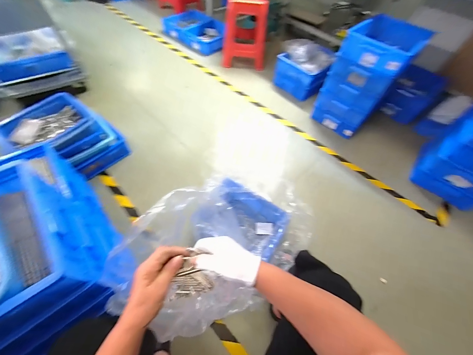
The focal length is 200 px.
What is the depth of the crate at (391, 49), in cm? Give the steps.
Edge pixels: (348, 29), (415, 57)
Physical size ≈ 36.0 cm
Apparent size = √((415 − 348)² + (57 − 29)²) = 73 px
Depth = focal length × physical size ÷ apparent size = 200 × 36.0 ÷ 73 = 98.6 cm
